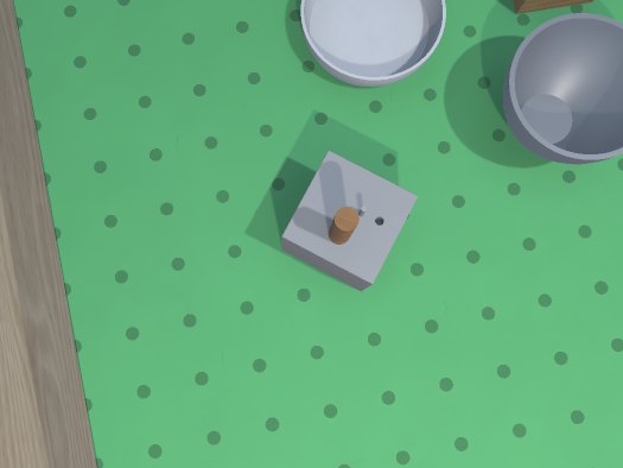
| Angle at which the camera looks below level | 78 degrees |
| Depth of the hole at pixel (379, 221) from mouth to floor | 0.01 meters |
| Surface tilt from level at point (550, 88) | 45 degrees |
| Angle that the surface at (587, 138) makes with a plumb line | 38 degrees |
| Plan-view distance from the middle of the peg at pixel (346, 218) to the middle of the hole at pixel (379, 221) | 0.03 meters |
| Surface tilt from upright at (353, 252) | 90 degrees |
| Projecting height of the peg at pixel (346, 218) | 0.05 meters |
